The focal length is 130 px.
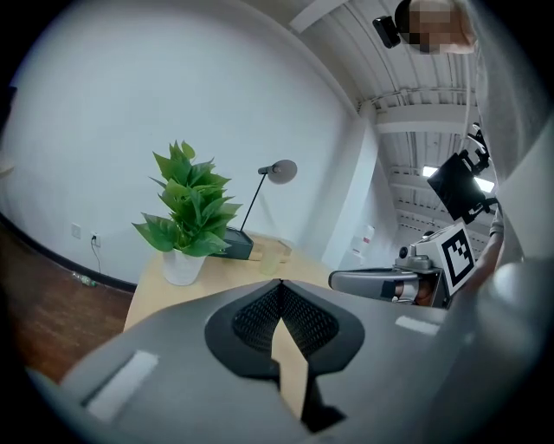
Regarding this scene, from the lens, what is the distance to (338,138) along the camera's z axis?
4.075 ft

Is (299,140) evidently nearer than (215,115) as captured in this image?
No

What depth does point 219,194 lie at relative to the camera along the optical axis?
0.236 meters

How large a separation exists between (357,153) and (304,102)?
29.72 inches

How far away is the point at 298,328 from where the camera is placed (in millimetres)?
81

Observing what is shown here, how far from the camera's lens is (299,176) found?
3.648 ft

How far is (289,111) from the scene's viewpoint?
880mm

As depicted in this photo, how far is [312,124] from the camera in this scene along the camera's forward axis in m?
1.029

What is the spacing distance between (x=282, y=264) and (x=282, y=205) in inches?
23.27

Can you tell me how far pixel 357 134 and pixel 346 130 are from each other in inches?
5.38

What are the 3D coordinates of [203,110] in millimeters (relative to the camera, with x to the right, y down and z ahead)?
(-450, -667, 590)

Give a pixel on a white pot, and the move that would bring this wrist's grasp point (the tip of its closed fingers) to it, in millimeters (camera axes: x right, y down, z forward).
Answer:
(183, 268), offset (-192, 40, 103)

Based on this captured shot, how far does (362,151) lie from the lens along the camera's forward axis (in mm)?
1197

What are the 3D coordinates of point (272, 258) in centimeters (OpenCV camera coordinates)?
(-2.1, 13.5, 44.9)

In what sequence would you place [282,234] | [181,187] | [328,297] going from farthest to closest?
1. [282,234]
2. [181,187]
3. [328,297]

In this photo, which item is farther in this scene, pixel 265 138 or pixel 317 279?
pixel 265 138

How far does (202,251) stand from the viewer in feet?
0.685

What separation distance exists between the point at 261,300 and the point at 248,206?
893mm
